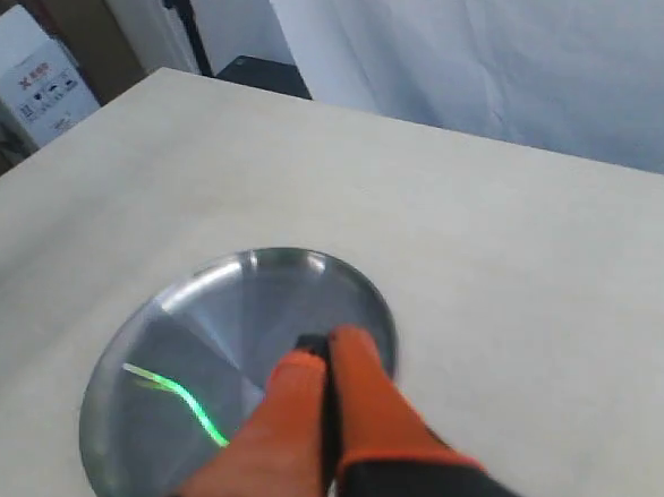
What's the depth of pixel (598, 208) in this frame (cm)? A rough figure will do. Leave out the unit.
47
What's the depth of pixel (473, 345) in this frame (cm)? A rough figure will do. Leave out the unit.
42
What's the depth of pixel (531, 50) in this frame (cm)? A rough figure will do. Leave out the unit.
61
